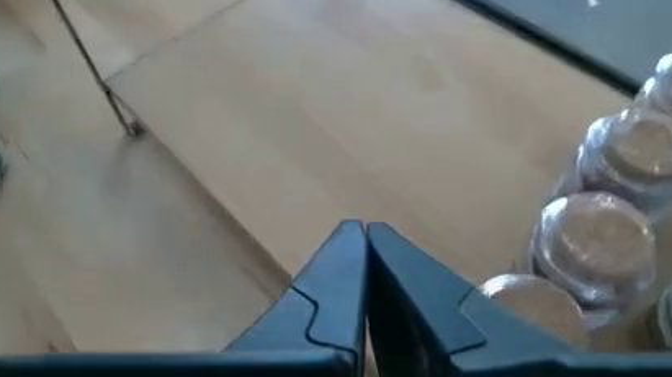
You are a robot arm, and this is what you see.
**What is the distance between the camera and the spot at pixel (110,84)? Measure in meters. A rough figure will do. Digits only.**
0.30

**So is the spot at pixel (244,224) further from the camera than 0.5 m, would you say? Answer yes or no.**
no

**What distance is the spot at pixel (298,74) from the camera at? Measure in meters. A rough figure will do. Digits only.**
0.30

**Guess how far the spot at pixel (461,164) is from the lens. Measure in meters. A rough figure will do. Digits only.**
0.26

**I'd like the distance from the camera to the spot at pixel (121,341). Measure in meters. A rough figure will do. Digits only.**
0.27

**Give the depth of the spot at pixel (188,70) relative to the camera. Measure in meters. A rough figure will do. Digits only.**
0.31

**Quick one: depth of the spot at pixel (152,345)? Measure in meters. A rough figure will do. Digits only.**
0.27

